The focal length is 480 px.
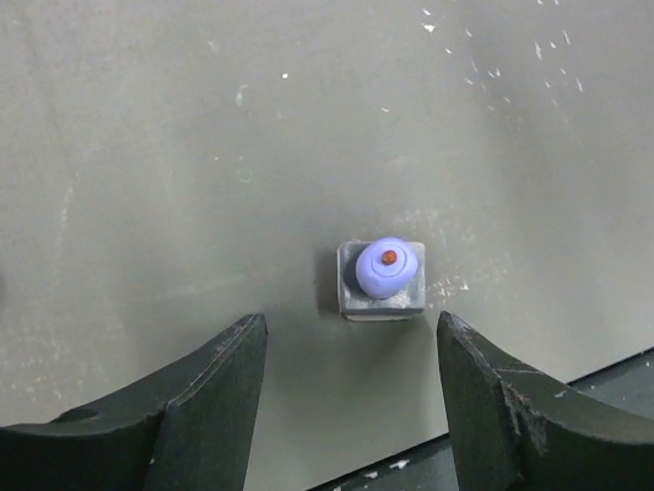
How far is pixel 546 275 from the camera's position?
163mm

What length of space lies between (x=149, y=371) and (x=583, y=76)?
0.599ft

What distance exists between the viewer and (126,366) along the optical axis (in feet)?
0.486

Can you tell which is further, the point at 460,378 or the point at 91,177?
the point at 91,177

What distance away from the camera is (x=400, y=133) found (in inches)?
6.52

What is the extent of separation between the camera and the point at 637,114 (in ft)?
0.571

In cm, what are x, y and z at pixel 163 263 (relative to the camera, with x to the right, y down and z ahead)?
(-5.2, 0.6, 15.3)

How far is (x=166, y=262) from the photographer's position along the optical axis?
0.504 feet

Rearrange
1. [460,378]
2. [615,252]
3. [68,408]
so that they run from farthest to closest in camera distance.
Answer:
[615,252], [68,408], [460,378]

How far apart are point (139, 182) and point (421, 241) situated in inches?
3.70

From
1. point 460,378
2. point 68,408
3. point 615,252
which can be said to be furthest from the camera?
point 615,252

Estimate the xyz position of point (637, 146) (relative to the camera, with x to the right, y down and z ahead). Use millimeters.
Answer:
(114, -36, 172)

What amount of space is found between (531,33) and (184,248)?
0.145 meters

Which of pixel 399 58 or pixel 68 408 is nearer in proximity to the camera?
pixel 68 408

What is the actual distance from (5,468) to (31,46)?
15.6 cm

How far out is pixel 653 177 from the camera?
0.171m

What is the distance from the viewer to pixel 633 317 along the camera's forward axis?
16.3 cm

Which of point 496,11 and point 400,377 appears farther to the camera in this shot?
point 496,11

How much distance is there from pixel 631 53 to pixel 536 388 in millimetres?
155

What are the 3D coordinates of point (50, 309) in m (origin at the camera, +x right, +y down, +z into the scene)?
(-0.085, 0.020, 0.149)

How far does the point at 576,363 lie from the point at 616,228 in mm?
51

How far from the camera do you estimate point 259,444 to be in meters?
0.148

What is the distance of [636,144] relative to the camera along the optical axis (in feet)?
0.565
